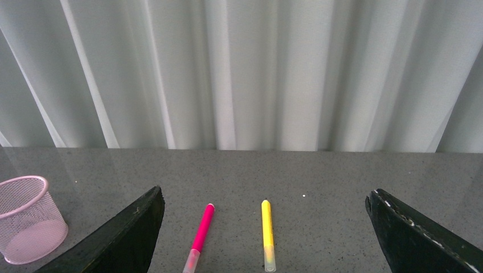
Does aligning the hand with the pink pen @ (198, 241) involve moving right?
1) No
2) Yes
1
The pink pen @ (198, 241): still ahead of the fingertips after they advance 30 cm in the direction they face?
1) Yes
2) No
2
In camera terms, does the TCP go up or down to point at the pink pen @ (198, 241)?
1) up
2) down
2
